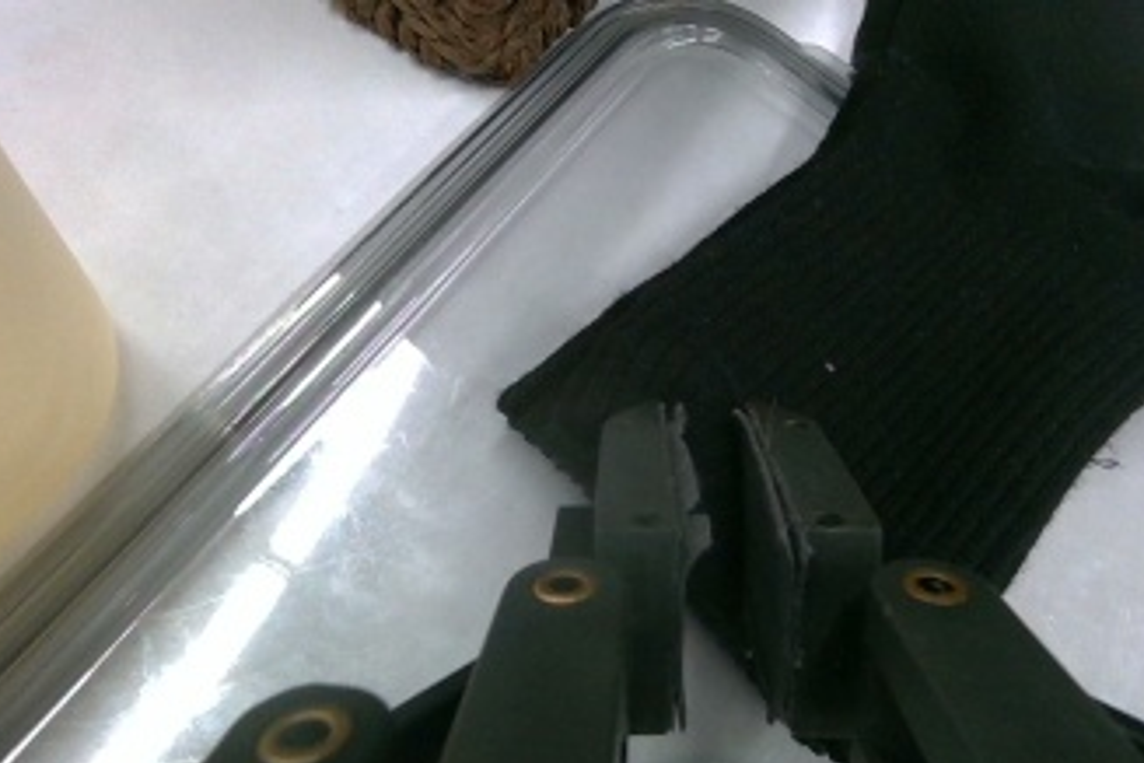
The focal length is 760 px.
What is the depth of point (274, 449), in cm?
11.3
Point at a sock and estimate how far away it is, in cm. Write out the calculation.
Location: (977, 316)
Edge pixels: (796, 169), (1093, 450)
Size in pixels = √((1093 − 796)² + (450 − 169)²) = 409 px
Physical size ≈ 7.0 cm
Depth = focal length × physical size ÷ size in pixels = 760 × 7.0 ÷ 409 = 13.0 cm
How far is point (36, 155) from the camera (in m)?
0.119
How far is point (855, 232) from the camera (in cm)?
13.6
